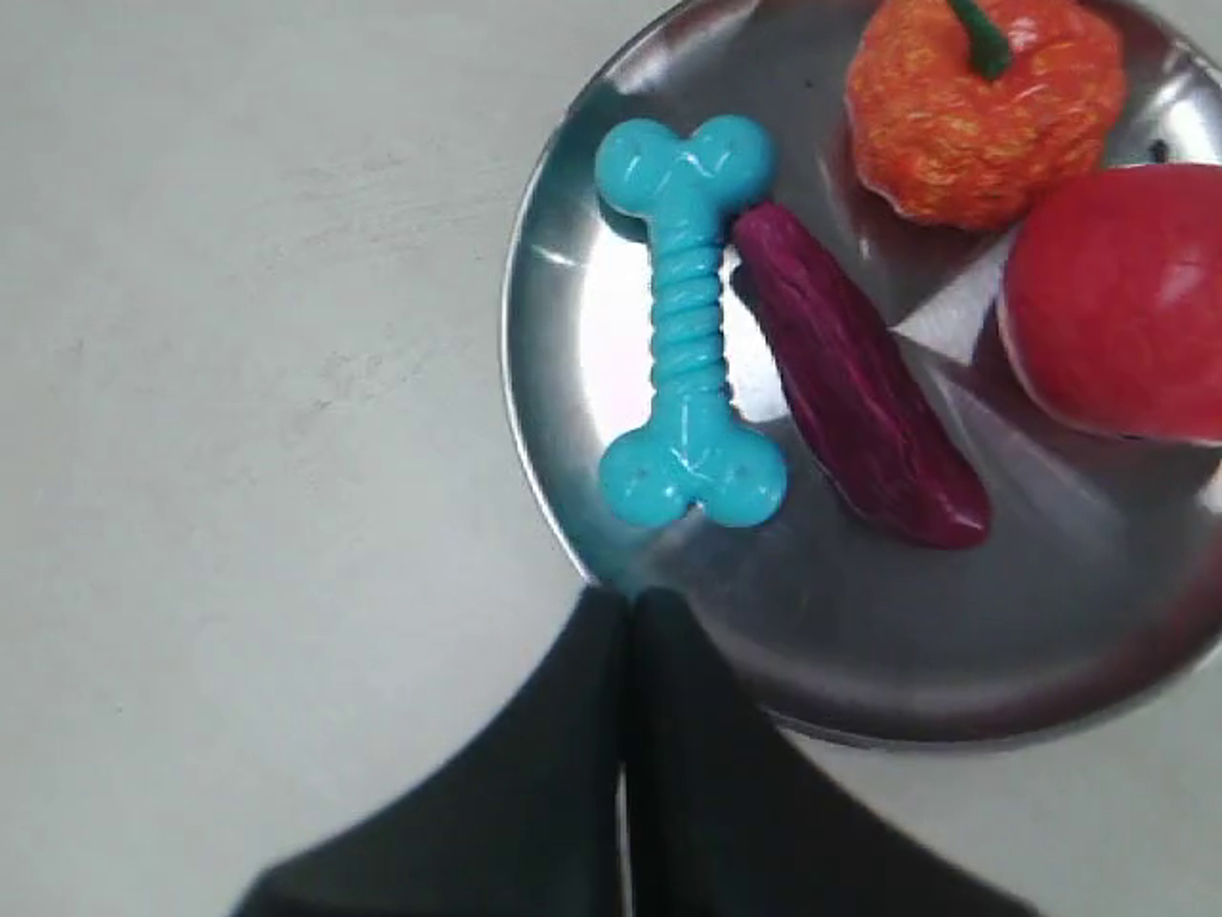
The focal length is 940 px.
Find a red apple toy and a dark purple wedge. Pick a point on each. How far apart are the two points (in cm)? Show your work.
Red apple toy: at (1117, 297), depth ≈ 24.5 cm
Dark purple wedge: at (860, 384), depth ≈ 28.1 cm
Difference in the image plane ≈ 6.0 cm
Depth difference = 28.1 - 24.5 = 3.6 cm
Total distance = √(difference in the image plane² + depth difference²) = √(6.0² + 3.6²) = 7.0 cm
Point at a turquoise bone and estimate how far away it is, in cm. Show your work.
Pixel: (690, 323)
Edges: (680, 138), (694, 504)
Size in pixels = √((694 - 680)² + (504 - 138)²) = 366 px
True size ≈ 11.9 cm
Depth = focal length × true size / size in pixels = 940 × 11.9 / 366 = 30.6 cm
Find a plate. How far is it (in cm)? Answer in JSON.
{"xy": [860, 642], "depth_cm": 30.0}
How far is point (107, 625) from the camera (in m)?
0.326
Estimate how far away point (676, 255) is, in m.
0.301
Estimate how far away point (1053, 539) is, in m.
0.299
